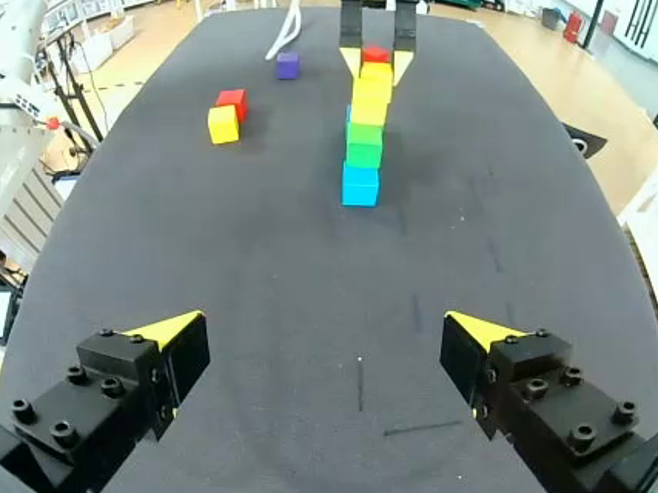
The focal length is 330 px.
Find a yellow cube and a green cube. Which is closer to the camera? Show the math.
Yellow cube: at (222, 117), depth ≈ 33.6 cm
Green cube: at (362, 136), depth ≈ 27.1 cm
Compare the depths: 27.1 < 33.6
Closer: green cube
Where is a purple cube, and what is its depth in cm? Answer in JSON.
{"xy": [287, 63], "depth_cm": 42.8}
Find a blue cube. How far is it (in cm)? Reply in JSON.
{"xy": [359, 191], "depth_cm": 28.9}
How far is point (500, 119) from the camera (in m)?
0.407
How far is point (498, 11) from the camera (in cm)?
343.8
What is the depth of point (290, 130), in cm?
37.1
